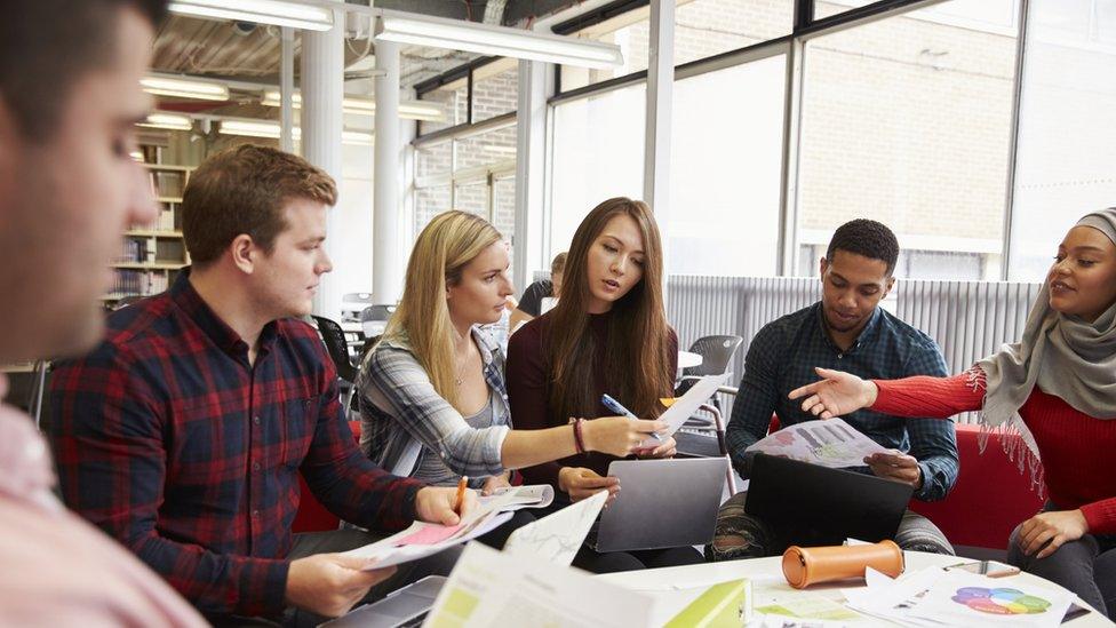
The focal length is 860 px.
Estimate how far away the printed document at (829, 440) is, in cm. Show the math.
Edges: (745, 452), (894, 450)
Physical size ≈ 36.5 cm
Size in pixels = √((894 − 745)² + (452 − 450)²) = 149 px
Depth = focal length × physical size / size in pixels = 860 × 36.5 / 149 = 210.7 cm
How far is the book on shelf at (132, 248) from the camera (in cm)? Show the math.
Edges: (119, 258), (148, 258)
Physical size ≈ 29.7 cm
Size in pixels = 148 − 119 = 29 px
Depth = focal length × physical size / size in pixels = 860 × 29.7 / 29 = 880.8 cm
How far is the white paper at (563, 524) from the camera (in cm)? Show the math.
Edges: (504, 545), (607, 499)
Physical size ≈ 15.4 cm
Size in pixels = √((607 − 504)² + (545 − 499)²) = 113 px
Depth = focal length × physical size / size in pixels = 860 × 15.4 / 113 = 117.2 cm
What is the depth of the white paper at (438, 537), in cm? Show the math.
Edges: (360, 560), (509, 511)
Physical size ≈ 26.2 cm
Size in pixels = √((509 − 360)² + (560 − 511)²) = 157 px
Depth = focal length × physical size / size in pixels = 860 × 26.2 / 157 = 143.5 cm
